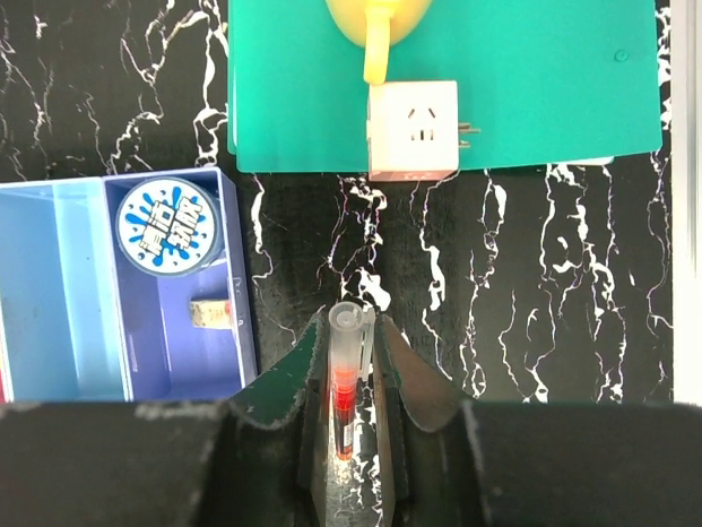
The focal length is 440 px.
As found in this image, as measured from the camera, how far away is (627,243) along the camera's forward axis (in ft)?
1.211

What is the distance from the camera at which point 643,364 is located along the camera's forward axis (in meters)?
0.375

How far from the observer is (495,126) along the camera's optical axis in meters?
0.341

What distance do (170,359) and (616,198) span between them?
1.280 ft

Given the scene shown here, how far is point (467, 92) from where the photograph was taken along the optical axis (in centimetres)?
34.2

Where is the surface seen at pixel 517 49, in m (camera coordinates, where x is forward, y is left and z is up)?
(0.337, -0.128, 0.165)

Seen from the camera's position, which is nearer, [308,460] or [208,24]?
[308,460]

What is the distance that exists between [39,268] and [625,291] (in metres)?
0.464

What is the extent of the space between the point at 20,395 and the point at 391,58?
354 mm

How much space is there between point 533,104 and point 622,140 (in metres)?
0.069

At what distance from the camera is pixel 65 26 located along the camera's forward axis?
0.343 meters

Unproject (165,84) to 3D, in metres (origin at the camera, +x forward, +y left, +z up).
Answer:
(0.348, 0.145, 0.141)

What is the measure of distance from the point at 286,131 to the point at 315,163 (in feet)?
0.111

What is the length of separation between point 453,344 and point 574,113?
0.202m

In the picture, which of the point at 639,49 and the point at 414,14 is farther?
the point at 639,49

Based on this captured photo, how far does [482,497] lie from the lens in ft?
0.102

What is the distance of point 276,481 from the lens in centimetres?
5.4

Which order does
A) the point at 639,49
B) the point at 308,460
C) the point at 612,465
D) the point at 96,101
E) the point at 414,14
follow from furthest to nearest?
the point at 96,101 > the point at 639,49 > the point at 414,14 > the point at 308,460 > the point at 612,465

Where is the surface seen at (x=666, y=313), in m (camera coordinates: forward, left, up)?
(0.374, -0.273, -0.044)

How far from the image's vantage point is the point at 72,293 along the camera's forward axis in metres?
0.350

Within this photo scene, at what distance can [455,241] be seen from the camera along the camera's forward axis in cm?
36.4

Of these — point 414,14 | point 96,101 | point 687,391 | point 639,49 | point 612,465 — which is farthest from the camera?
point 687,391
